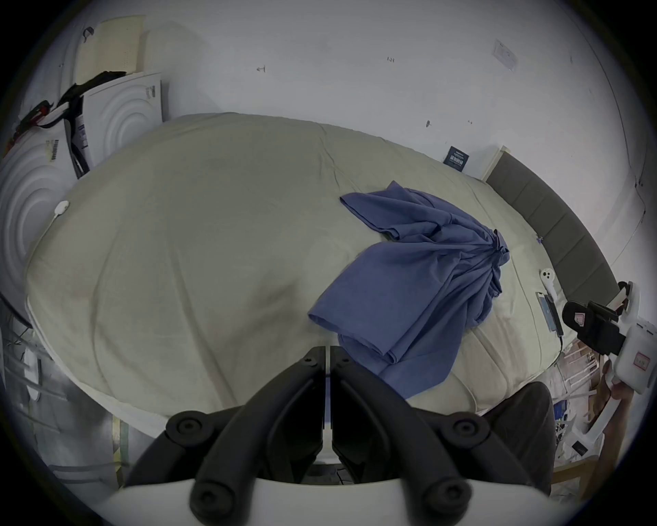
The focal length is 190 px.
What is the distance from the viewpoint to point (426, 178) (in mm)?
603

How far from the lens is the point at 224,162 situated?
0.37 metres

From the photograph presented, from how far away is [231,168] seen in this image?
0.36 meters

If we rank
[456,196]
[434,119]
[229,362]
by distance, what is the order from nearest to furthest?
[229,362]
[456,196]
[434,119]

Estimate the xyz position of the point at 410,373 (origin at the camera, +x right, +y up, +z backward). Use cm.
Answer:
(9.3, -12.5, -18.7)

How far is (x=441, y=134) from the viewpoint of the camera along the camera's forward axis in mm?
918

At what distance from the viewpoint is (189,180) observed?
309 mm

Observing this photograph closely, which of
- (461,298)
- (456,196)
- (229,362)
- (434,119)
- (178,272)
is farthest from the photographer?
(434,119)

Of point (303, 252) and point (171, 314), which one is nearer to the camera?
point (171, 314)

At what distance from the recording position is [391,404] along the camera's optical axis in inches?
2.18

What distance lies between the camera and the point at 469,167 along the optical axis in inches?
41.41

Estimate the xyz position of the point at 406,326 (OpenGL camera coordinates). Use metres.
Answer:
(0.094, -0.076, -0.217)

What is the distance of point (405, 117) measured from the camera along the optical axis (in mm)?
865

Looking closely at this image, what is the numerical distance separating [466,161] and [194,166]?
153.5 centimetres

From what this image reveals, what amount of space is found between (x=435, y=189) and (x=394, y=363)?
0.59 m

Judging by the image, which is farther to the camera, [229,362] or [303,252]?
[303,252]

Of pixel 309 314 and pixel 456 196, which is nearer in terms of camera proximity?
pixel 309 314

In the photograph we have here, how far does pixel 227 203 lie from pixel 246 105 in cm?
99.2

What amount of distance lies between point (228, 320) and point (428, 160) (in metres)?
1.07

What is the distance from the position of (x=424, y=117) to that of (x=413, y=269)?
113.7 cm

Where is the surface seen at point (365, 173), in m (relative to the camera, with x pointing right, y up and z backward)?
(0.097, 0.239, -0.475)

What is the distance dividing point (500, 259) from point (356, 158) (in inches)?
19.08

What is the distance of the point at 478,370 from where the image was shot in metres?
0.20
